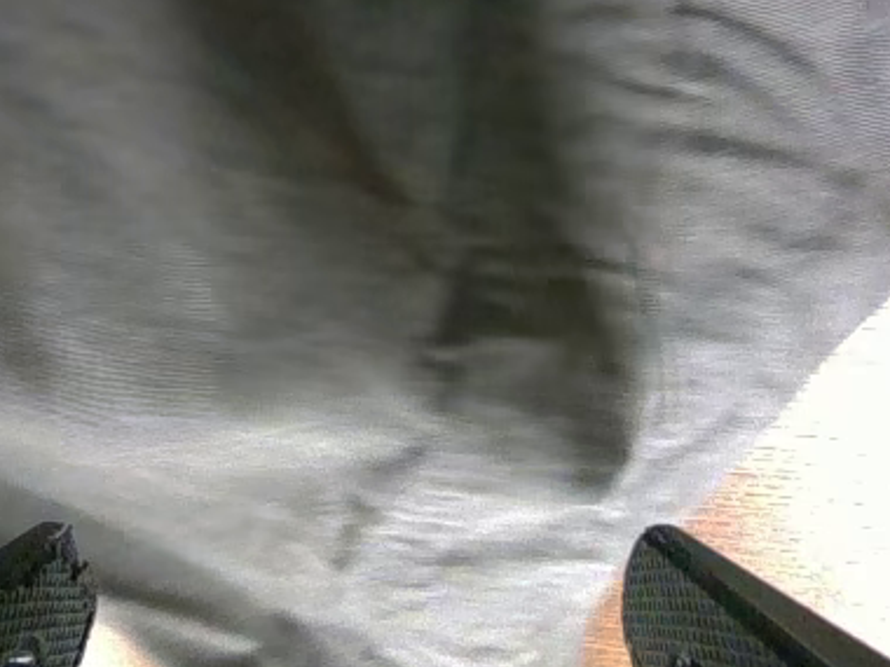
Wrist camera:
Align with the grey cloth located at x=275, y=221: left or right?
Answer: left
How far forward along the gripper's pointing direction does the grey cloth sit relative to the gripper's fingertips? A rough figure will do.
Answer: about 6 cm
